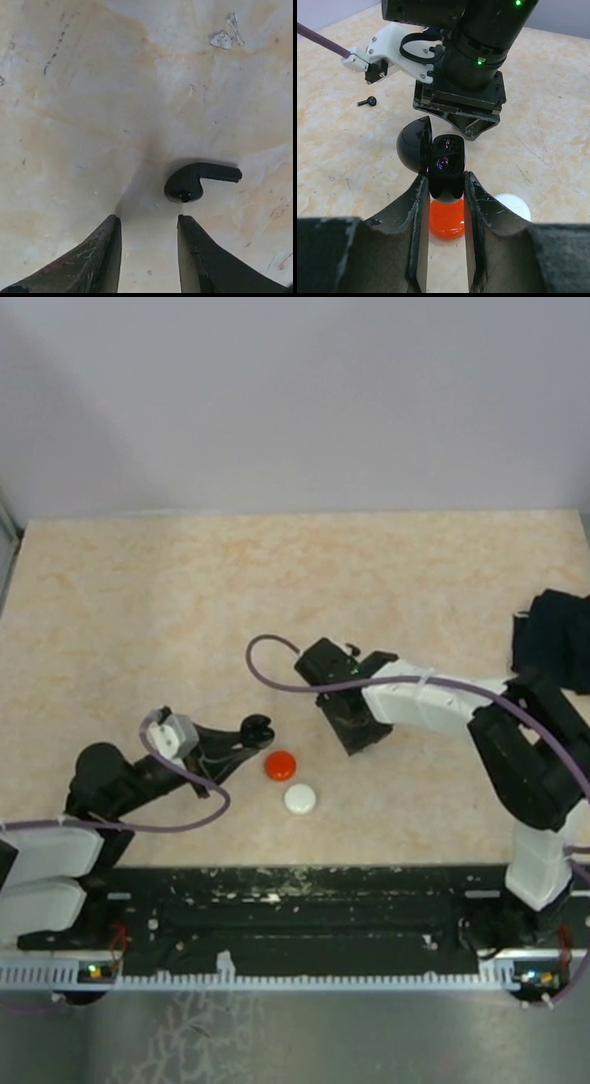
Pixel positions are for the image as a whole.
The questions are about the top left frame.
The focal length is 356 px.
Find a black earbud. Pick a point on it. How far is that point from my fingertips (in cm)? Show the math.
Where the fingertips would meet: pixel (150, 221), depth ~ 14.9 cm
Black earbud: pixel (195, 178), depth ~ 14.5 cm
Ahead = object depth - fingertip depth = 14.5 - 14.9 = -0.4 cm
Right of the fingertips ~ 1.8 cm
Down from the fingertips ~ -1.8 cm
Total distance = sqrt(ahead**2 + right**2 + down**2) = sqrt((-0.4)**2 + 1.8**2 + (-1.8)**2) = 2.6 cm
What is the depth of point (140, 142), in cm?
13.4
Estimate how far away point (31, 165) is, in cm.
13.0
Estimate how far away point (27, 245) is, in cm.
14.9
